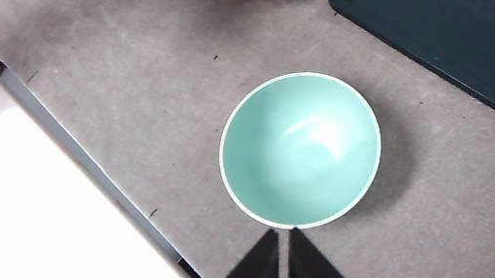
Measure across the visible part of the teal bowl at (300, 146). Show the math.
Real size ≈ 12.2 cm
Opposite edges: (219, 150), (379, 150)
Size in the image = 379 − 219 = 160 px
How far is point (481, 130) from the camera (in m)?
0.344
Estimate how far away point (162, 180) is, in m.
0.397
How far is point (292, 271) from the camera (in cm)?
10.5
